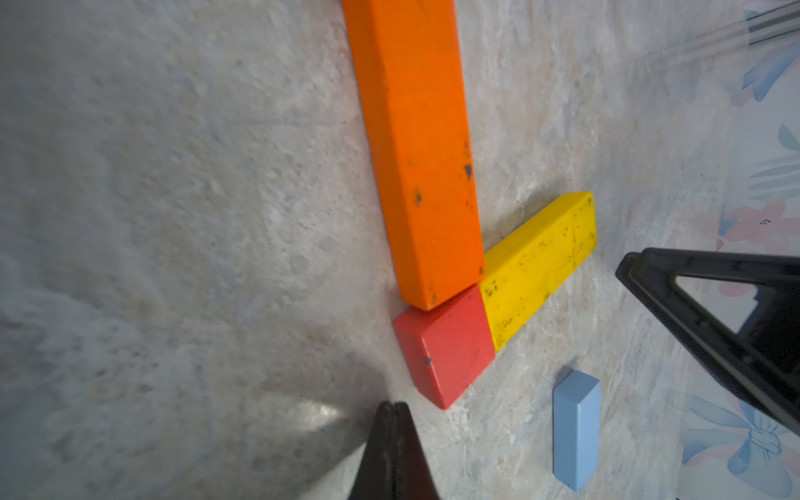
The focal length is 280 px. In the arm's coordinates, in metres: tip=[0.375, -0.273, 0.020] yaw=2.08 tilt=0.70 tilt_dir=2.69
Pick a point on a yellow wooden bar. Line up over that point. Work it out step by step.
Yellow wooden bar: at (537, 260)
Where the gripper would land: (387, 406)
Gap right in the picture: about 0.064 m
Gap up in the picture: about 0.045 m
Picture right, in the arm's axes = (cos(yaw), sin(yaw)) = (cos(2.08), sin(2.08)) = (-0.487, 0.873)
Picture up, in the arm's axes = (-sin(yaw), cos(yaw)) = (-0.873, -0.487)
Move = gap right * picture right + gap up * picture up = 0.064 * (-0.487, 0.873) + 0.045 * (-0.873, -0.487) = (-0.070, 0.034) m
Goal = tip + move = (0.375, -0.273) + (-0.070, 0.034) = (0.305, -0.239) m
Distance to move = sqrt((-0.070)^2 + 0.034^2) = 0.078 m
Lined up before moving (within 0.02 m)? 0.078 >= 0.02, so no
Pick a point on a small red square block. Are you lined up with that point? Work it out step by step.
Small red square block: at (450, 342)
Where the gripper would land: (387, 406)
Gap right in the picture: about 0.015 m
Gap up in the picture: about 0.024 m
Picture right, in the arm's axes = (cos(yaw), sin(yaw)) = (cos(2.08), sin(2.08)) = (-0.487, 0.873)
Picture up, in the arm's axes = (-sin(yaw), cos(yaw)) = (-0.873, -0.487)
Move = gap right * picture right + gap up * picture up = 0.015 * (-0.487, 0.873) + 0.024 * (-0.873, -0.487) = (-0.028, 0.001) m
Goal = tip + move = (0.375, -0.273) + (-0.028, 0.001) = (0.347, -0.272) m
Distance to move = sqrt((-0.028)^2 + 0.001^2) = 0.028 m
Lined up (within 0.02 m)? 0.028 >= 0.02, so no
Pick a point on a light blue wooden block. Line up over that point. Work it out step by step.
Light blue wooden block: at (576, 433)
Where the gripper would land: (387, 406)
Gap right in the picture: about 0.122 m
Gap up in the picture: about -0.053 m
Picture right, in the arm's axes = (cos(yaw), sin(yaw)) = (cos(2.08), sin(2.08)) = (-0.487, 0.873)
Picture up, in the arm's axes = (-sin(yaw), cos(yaw)) = (-0.873, -0.487)
Move = gap right * picture right + gap up * picture up = 0.122 * (-0.487, 0.873) + (-0.053) * (-0.873, -0.487) = (-0.013, 0.132) m
Goal = tip + move = (0.375, -0.273) + (-0.013, 0.132) = (0.362, -0.141) m
Distance to move = sqrt((-0.013)^2 + 0.132^2) = 0.133 m
Lined up before moving (within 0.02 m)? 0.133 >= 0.02, so no
